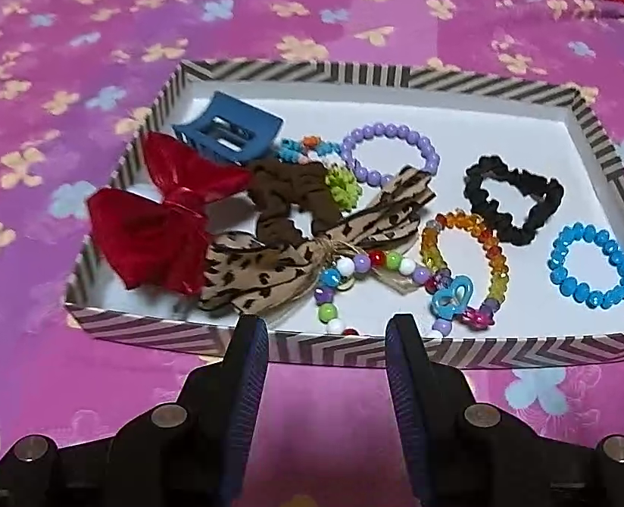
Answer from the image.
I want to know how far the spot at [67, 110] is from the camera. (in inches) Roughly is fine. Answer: about 15 inches
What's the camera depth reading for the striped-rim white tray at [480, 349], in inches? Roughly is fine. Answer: about 8 inches
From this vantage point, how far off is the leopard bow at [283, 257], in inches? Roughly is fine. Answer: about 9 inches
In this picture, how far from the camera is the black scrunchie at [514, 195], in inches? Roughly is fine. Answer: about 12 inches
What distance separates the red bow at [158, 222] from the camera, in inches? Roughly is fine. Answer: about 9 inches
